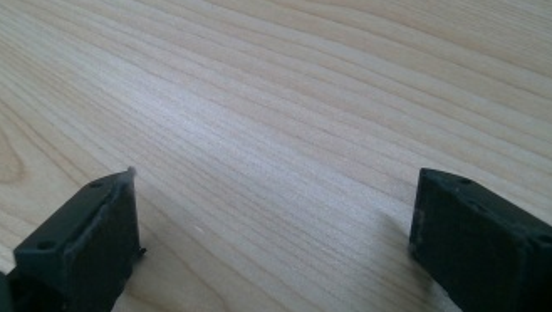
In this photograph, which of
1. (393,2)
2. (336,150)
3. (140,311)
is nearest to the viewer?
(140,311)

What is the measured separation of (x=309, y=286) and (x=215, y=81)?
96 millimetres

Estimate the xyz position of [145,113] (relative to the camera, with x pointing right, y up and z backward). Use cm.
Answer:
(-5.8, 1.9, -15.8)

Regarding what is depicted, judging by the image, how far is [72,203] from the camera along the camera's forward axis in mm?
78

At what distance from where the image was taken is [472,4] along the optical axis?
7.57 inches

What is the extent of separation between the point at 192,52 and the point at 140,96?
0.033m

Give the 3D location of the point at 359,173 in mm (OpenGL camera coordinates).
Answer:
(33, -7, -150)

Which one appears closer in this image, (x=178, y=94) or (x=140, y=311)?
(x=140, y=311)

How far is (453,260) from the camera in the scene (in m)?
0.089

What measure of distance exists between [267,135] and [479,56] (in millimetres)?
106

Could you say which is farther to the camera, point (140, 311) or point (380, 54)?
point (380, 54)

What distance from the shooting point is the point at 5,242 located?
0.132 meters

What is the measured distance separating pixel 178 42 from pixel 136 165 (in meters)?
0.065

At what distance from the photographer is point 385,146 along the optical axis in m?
0.156

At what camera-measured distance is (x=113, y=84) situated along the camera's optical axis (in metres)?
0.163

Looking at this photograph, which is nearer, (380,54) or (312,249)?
(312,249)

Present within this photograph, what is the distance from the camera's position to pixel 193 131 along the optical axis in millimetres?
155

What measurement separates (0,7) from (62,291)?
0.624ft

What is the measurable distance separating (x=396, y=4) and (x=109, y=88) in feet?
0.481

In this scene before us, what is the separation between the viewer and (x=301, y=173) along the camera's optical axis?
149 mm

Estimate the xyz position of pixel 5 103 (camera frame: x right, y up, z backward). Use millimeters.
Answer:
(-124, 24, -157)

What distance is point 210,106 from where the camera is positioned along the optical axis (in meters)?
0.160

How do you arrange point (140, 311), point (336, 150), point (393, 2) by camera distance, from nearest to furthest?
point (140, 311) → point (336, 150) → point (393, 2)
